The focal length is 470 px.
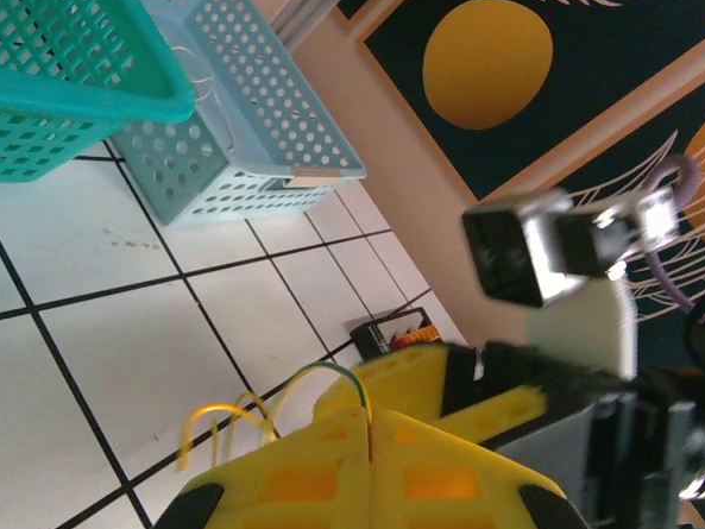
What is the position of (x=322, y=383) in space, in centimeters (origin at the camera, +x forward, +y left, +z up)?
(37.2, 2.3, -9.4)

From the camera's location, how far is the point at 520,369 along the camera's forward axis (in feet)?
0.611

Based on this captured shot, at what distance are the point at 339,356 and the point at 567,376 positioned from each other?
0.267m

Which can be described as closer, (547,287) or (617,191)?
(547,287)

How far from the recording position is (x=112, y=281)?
10.99 inches

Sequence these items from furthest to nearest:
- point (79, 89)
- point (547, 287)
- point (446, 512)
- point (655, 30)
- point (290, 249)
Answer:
1. point (655, 30)
2. point (290, 249)
3. point (79, 89)
4. point (547, 287)
5. point (446, 512)

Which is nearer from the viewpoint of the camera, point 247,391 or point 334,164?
point 247,391

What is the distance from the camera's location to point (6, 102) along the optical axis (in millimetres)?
165

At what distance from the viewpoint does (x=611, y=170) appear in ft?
1.980

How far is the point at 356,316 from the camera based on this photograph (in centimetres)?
46.5

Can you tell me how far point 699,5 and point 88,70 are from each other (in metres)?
0.647

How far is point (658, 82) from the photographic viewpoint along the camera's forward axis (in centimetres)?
56.7

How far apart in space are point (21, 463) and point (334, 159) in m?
0.362

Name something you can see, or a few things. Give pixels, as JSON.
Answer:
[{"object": "yellow cable", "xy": [323, 365]}]

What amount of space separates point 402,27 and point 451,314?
17.20 inches

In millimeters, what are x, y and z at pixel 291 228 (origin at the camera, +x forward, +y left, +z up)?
(468, 60, 35)

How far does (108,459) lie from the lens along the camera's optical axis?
22.3 centimetres

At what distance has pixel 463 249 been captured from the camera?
702 millimetres
